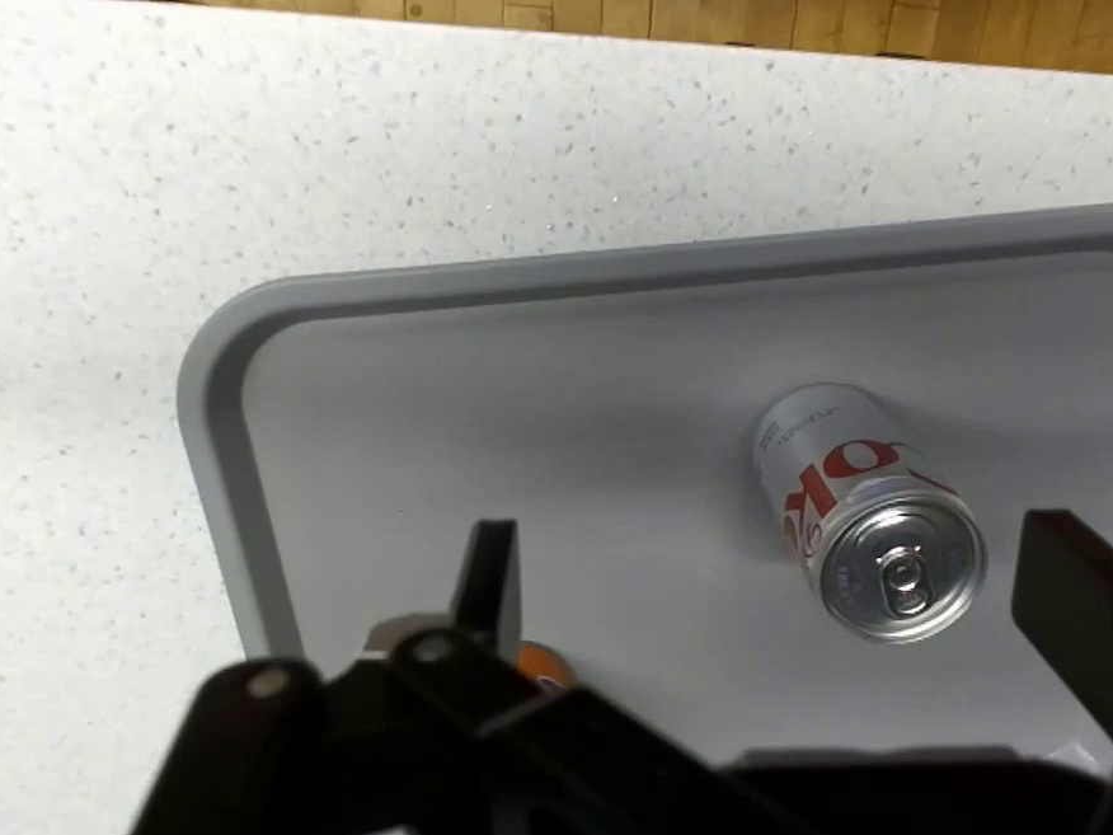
[request] Width of the silver can please. Measure in inches.
[reply] approx. 2.0 inches
[request] Figure out whether the grey tray or the silver can is nearer the camera.
[reply] the silver can
